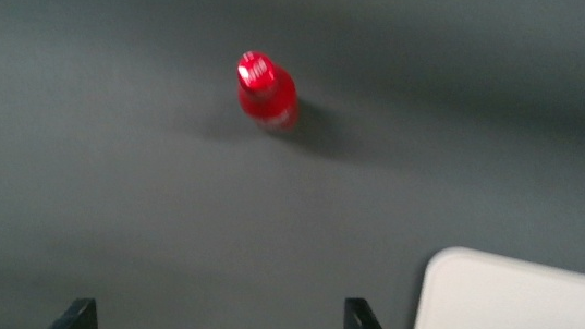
how far r the fingers from the red cap
Use mm.
About 192 mm
In the wrist-mounted camera's frame, is an up or a down shift needed to point at the bottle?
Up
If the gripper moves 100 mm in the direction it points, is it still short of the bottle, or not?
Yes
